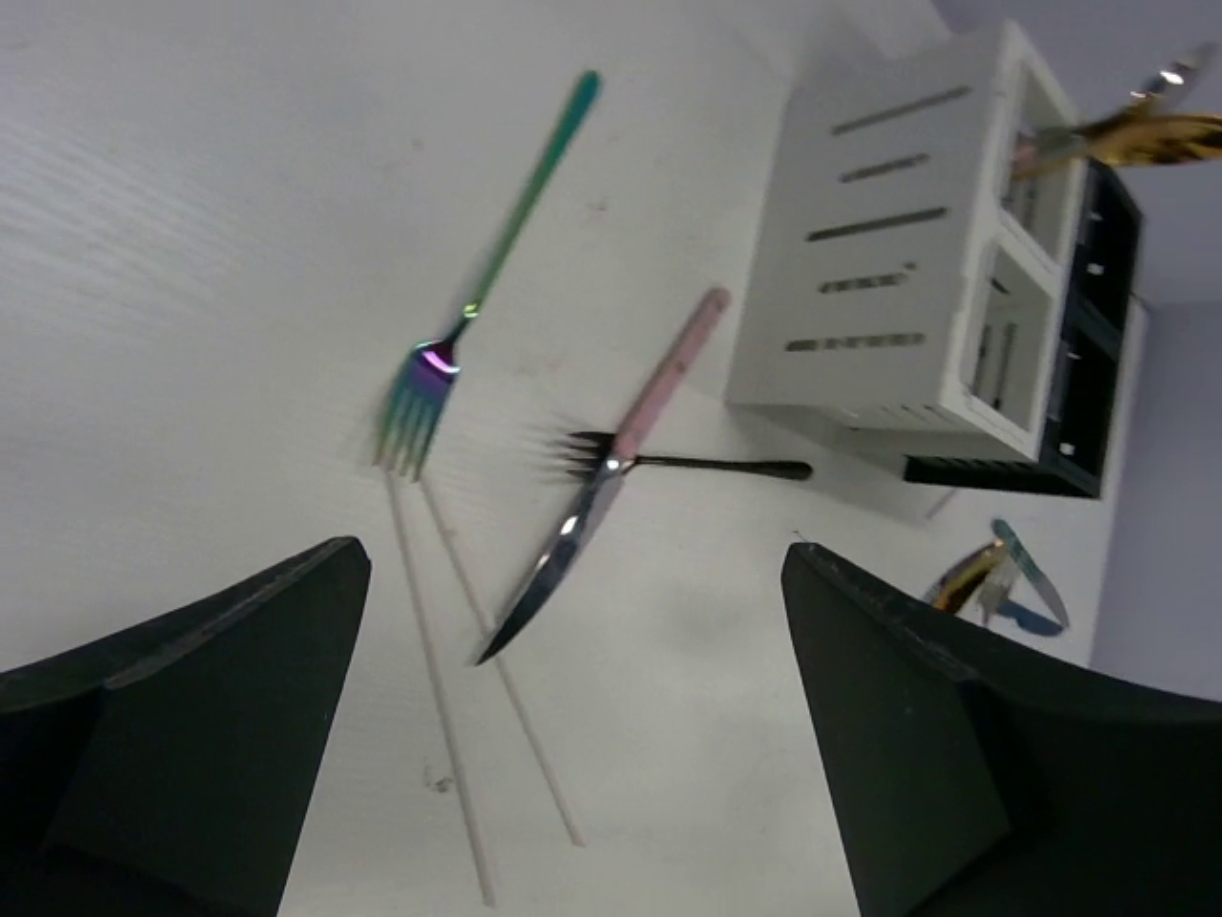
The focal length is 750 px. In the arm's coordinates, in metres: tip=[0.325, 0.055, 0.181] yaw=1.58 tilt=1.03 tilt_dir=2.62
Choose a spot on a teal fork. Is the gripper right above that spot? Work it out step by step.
Teal fork: at (426, 377)
Where the gripper would land: (301, 495)
Error right in the image ≈ 0.049 m
Error up in the image ≈ 0.046 m
Image right, in the arm's axes = (cos(yaw), sin(yaw)) = (cos(1.58), sin(1.58)) = (-0.009, 1.000)
Image up, in the arm's axes = (-sin(yaw), cos(yaw)) = (-1.000, -0.009)
Move = error right × image right + error up × image up = 0.049 × (-0.009, 1.000) + 0.046 × (-1.000, -0.009) = (-0.046, 0.049) m
Goal = tip + move = (0.325, 0.055) + (-0.046, 0.049) = (0.279, 0.104) m
Length of the move = √((-0.046)² + 0.049²) = 0.067 m
Lined up (within 0.02 m)? 0.067 ≥ 0.02, so no
